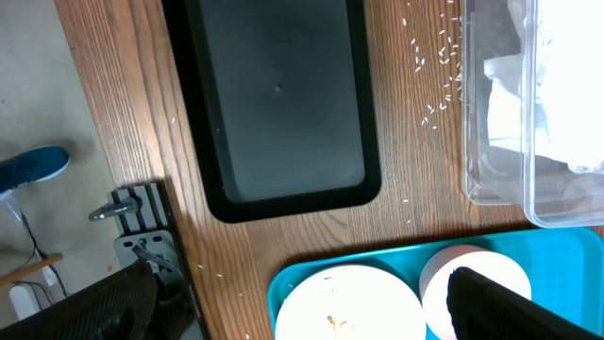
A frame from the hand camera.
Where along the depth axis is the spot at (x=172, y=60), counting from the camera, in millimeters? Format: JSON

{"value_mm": 334}

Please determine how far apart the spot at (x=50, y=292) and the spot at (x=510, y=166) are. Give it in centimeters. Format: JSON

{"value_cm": 181.1}

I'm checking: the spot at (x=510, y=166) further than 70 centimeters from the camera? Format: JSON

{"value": false}

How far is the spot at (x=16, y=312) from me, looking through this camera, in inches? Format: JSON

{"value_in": 54.6}

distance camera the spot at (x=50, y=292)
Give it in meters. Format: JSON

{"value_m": 1.375}

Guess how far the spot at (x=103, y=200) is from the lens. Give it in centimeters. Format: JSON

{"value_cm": 129.0}

